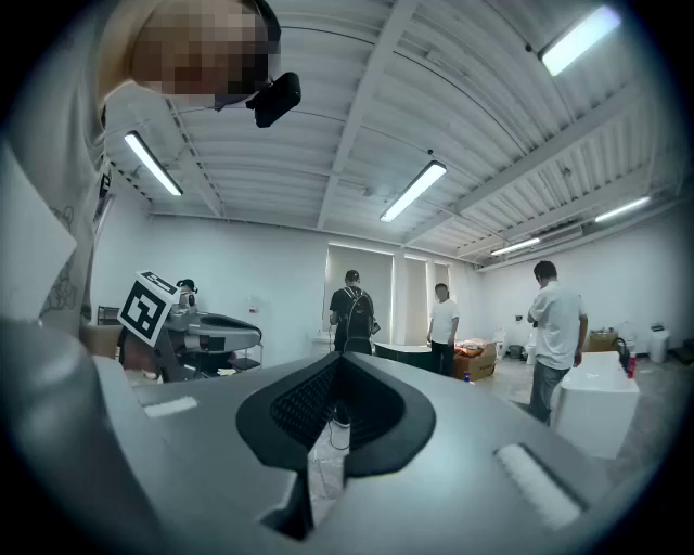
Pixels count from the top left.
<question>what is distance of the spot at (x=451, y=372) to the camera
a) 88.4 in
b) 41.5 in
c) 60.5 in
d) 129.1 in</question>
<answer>a</answer>
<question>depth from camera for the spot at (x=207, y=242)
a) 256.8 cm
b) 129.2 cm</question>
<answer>a</answer>
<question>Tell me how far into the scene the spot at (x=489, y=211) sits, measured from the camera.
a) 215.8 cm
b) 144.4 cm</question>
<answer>a</answer>
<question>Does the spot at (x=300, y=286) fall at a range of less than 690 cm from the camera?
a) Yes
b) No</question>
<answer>a</answer>
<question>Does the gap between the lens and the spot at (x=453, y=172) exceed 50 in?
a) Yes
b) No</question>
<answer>a</answer>
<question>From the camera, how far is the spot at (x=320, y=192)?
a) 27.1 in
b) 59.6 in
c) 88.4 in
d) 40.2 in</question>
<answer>c</answer>
